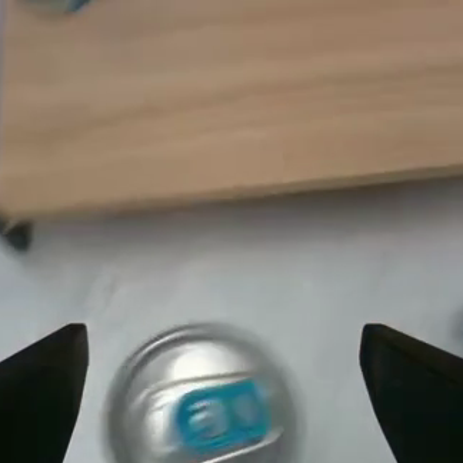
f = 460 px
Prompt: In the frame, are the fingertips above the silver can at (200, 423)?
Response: yes

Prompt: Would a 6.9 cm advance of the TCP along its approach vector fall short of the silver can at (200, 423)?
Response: yes

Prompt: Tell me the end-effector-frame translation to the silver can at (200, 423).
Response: 0.2 cm right, 11.2 cm down, 10.8 cm forward

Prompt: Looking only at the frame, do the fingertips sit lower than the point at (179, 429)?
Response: no

